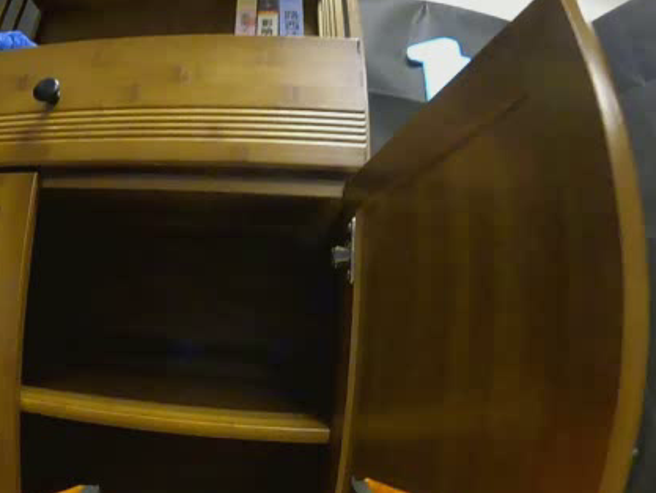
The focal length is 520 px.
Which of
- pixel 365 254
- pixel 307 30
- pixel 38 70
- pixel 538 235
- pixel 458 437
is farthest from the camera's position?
pixel 307 30

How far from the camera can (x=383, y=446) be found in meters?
0.27

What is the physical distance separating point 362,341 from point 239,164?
7.35 inches

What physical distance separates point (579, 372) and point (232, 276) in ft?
2.03

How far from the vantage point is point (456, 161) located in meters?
0.23

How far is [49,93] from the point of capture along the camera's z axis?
385 mm

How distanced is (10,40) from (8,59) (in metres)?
0.08

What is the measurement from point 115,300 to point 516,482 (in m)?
0.65

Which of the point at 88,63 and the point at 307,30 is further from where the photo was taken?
the point at 307,30

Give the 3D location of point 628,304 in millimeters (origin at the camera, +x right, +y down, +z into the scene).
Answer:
(83, 16, 120)

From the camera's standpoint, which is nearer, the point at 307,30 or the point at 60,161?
the point at 60,161

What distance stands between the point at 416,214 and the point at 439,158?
43 millimetres

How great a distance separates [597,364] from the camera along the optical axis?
127 mm

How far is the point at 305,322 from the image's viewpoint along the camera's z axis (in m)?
0.72

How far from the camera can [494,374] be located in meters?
0.18

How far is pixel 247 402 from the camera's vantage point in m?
0.46

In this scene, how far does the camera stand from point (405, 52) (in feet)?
3.63

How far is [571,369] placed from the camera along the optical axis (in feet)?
0.46

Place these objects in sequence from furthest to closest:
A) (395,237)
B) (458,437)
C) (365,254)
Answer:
(365,254), (395,237), (458,437)

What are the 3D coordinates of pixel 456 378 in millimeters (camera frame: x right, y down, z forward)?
(59, 64, 211)

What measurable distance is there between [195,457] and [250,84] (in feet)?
1.95

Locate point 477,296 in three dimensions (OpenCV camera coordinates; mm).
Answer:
(63, 23, 205)

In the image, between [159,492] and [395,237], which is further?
[159,492]
